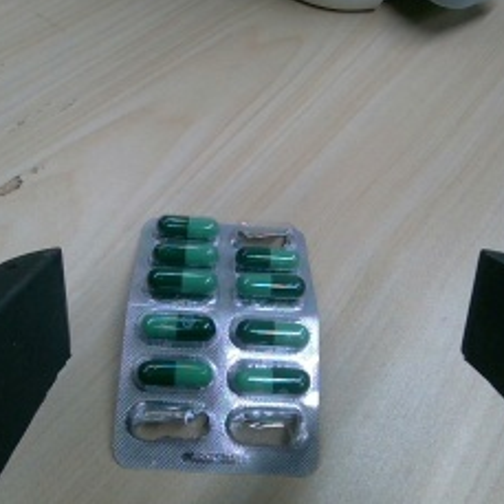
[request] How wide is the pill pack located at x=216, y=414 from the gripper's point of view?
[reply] ~5.7 centimeters
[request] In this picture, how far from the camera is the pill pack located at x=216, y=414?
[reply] ~13.4 centimeters
